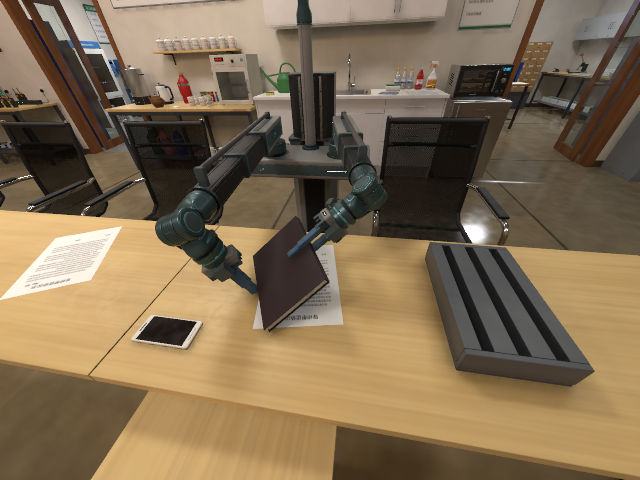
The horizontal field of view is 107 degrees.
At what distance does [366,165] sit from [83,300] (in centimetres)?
82.6

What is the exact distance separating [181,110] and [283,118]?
4.092 ft

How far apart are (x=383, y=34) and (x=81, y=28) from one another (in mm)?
7551

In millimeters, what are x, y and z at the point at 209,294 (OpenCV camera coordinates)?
(-294, 145, 634)

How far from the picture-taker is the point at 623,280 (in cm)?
63.2

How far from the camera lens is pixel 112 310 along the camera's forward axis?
1.973 ft

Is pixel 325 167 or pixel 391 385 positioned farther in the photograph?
pixel 325 167

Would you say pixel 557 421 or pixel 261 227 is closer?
pixel 557 421

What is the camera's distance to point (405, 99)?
251.3 cm

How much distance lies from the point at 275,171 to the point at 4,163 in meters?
5.830

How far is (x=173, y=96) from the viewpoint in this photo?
318.9cm

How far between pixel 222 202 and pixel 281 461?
1.788 feet

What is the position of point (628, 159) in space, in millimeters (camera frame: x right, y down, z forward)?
(3608, -942, 2782)

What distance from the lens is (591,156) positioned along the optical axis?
3.052 meters

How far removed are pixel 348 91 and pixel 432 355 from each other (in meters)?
3.214

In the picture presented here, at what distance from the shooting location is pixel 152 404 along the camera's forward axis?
50.8cm

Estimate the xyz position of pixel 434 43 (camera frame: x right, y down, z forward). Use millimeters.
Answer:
(1276, -2190, 2650)

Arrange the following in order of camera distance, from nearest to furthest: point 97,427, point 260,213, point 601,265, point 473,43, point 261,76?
point 601,265 → point 97,427 → point 260,213 → point 473,43 → point 261,76

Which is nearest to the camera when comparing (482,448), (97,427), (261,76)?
(482,448)

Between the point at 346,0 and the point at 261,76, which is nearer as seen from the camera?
the point at 346,0

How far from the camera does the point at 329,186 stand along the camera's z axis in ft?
4.543

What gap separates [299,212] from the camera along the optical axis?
1.545 meters

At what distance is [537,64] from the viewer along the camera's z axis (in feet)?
18.949
